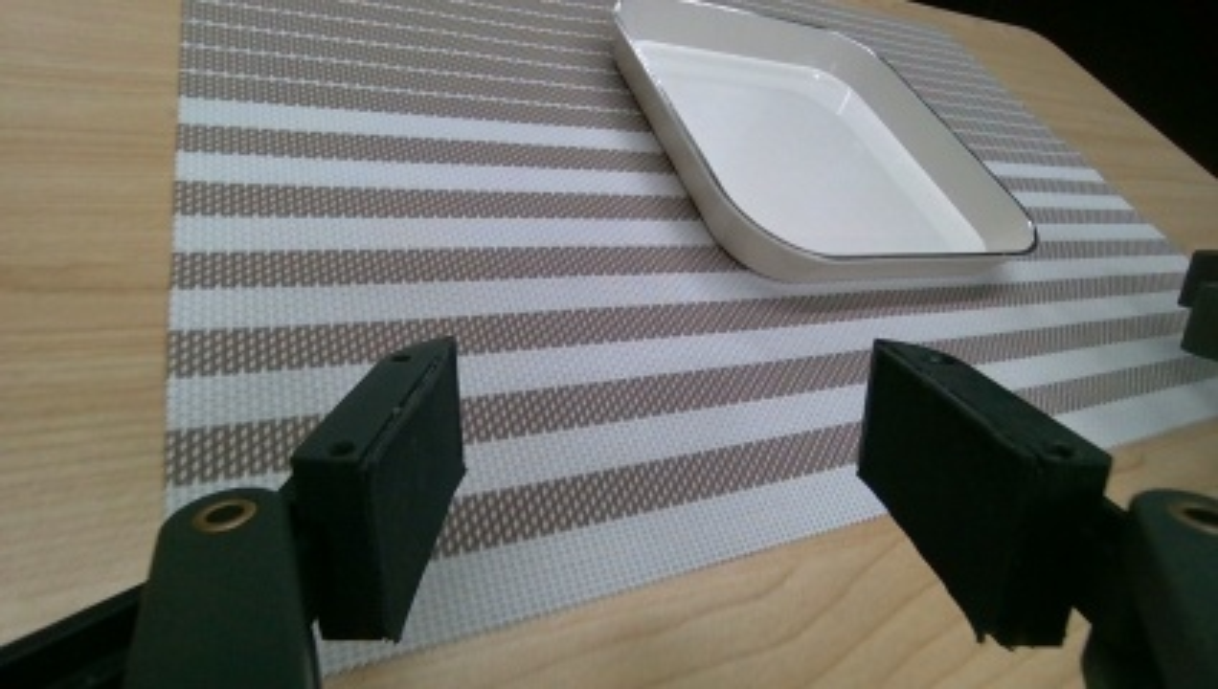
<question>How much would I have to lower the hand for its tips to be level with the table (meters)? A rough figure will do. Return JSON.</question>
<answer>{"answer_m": 0.04}</answer>
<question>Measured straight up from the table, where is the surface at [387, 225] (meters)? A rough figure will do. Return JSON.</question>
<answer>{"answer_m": 0.00}</answer>
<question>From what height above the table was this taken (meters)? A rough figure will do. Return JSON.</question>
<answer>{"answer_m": 0.12}</answer>
